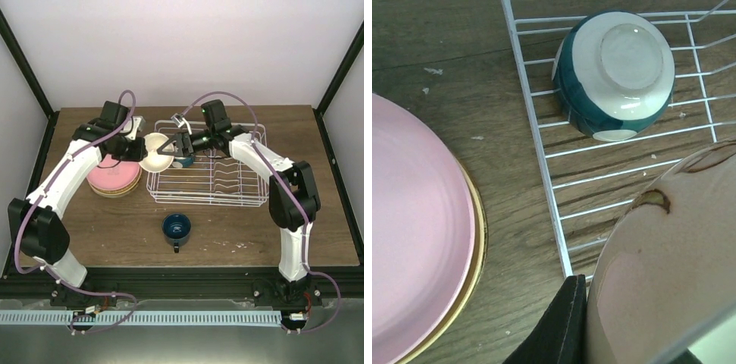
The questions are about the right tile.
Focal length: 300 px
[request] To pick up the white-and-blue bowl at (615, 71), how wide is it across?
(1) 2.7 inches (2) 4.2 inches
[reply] (2)
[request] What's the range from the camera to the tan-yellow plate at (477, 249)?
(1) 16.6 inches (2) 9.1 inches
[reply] (2)
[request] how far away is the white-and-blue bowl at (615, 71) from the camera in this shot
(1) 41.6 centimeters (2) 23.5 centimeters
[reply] (2)
